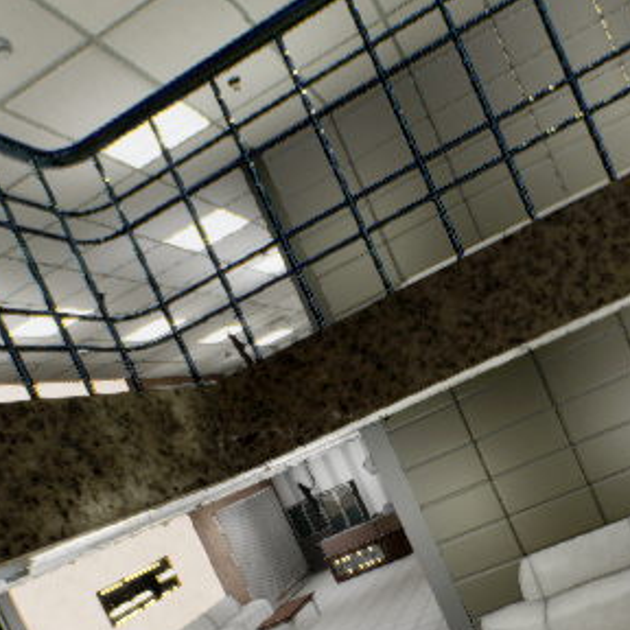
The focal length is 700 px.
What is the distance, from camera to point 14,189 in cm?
768

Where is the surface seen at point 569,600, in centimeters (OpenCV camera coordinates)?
(276, 307, 687)

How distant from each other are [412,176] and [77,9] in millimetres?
3823

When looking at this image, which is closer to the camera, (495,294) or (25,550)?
(25,550)

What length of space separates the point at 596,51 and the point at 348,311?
3788mm

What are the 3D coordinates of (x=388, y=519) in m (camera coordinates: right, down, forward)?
(1.87, 5.18, 16.90)

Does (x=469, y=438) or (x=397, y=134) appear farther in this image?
(x=397, y=134)

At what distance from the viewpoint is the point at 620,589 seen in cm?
657

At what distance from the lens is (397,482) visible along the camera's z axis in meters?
8.17

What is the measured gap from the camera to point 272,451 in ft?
7.34

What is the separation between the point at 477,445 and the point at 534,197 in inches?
111

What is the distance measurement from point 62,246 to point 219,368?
12.1 meters

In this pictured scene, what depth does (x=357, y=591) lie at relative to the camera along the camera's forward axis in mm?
15227

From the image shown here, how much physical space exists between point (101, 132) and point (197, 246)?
855 cm

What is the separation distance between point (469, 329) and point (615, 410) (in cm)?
622

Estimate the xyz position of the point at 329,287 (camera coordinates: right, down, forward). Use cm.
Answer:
(21, -25, 862)

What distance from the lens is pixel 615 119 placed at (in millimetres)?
7705

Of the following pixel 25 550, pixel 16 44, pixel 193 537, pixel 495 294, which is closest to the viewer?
pixel 25 550

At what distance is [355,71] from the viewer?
27.2 feet

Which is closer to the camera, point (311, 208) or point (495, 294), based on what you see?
point (495, 294)

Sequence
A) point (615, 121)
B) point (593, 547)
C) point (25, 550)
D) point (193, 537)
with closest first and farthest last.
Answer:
point (25, 550)
point (593, 547)
point (615, 121)
point (193, 537)

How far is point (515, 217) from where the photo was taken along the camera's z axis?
26.2 feet

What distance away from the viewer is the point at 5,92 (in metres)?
6.34
